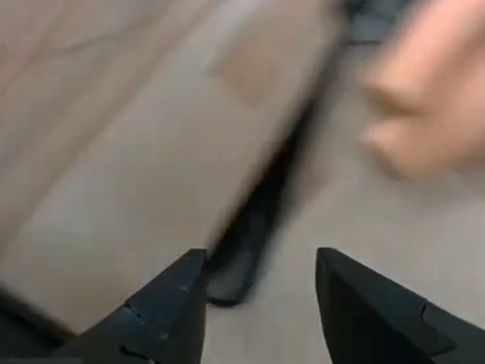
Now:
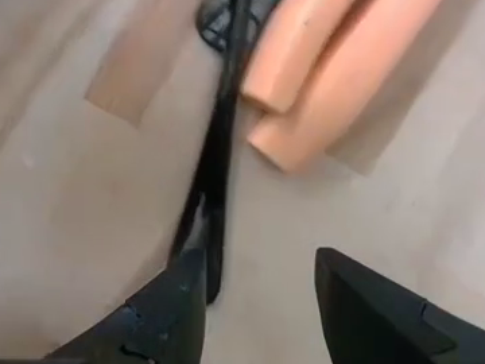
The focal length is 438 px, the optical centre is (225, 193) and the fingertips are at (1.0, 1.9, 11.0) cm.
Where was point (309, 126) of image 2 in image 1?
[440, 133]
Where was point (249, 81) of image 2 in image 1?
[381, 74]
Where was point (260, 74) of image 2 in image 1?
[395, 68]
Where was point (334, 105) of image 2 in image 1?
[475, 115]
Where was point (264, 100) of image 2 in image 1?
[399, 92]
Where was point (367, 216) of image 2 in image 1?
out of view
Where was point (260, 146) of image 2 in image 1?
[378, 144]
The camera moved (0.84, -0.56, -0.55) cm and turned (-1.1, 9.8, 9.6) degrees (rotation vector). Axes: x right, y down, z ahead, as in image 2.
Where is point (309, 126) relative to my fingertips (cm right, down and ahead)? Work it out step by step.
Same point in image 1: (440, 133)
Lens distortion: small
Corrected for the turn = (440, 133) rotated by (1.1, -9.8, -9.6) degrees = (342, 102)
Parallax in x = 342 − 309 = 33 px
Pixels from centre = 342 − 225 = 117 px
Depth = (focal length × move right − pixels from centre × move ahead) ÷ parallax = (438 × 0.84 − 117 × (-0.55)) ÷ 33 = (367.92 − (-64.35)) ÷ 33 = 432.27 ÷ 33 = 13.1 cm
Right of the camera = (x − centre x) × depth ÷ focal length = (309 − 225) × 13.1 ÷ 438 = 2.5 cm
Down from the camera = (y − centre y) × depth ÷ focal length = (126 − 193) × 13.1 ÷ 438 = -2.0 cm
Offset = (right, down, depth) − fingertips = (2.5, -2.0, 13.1) − (1.0, 1.9, 11.0) = (1.5, -3.9, 2.1) cm
Between the fingers? no
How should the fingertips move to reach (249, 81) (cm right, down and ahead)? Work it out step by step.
Same point in image 1: (381, 74)
Lens distortion: small
Corrected for the turn = (381, 74) rotated by (1.1, -9.8, -9.6) degrees = (280, 53)
Parallax in x = 280 − 249 = 31 px
Pixels from centre = 280 − 225 = 55 px
Depth = (focal length × move right − pixels from centre × move ahead) ÷ parallax = (438 × 0.84 − 55 × (-0.55)) ÷ 31 = (367.92 − (-30.25)) ÷ 31 = 398.17 ÷ 31 = 12.8 cm
Right of the camera = (x − centre x) × depth ÷ focal length = (249 − 225) × 12.8 ÷ 438 = 0.7 cm
Down from the camera = (y − centre y) × depth ÷ focal length = (81 − 193) × 12.8 ÷ 438 = -3.3 cm
Offset = (right, down, depth) − fingertips = (0.7, -3.3, 12.8) − (1.0, 1.9, 11.0) = (-0.3, -5.2, 1.8) cm
Between the fingers? no
